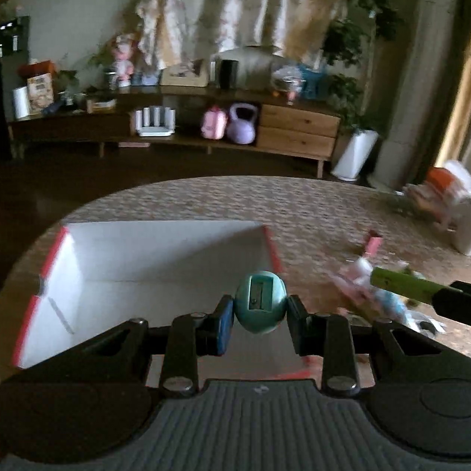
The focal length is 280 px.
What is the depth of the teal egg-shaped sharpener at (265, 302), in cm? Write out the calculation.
Physical span ≈ 2.5 cm
Edge pixels: (234, 302), (285, 302)
Apparent span = 285 - 234 = 51 px
Distance = focal length × physical span / apparent span = 280 × 2.5 / 51 = 13.7 cm
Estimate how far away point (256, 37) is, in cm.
144.6
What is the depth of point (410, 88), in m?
1.449
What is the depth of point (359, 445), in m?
0.038
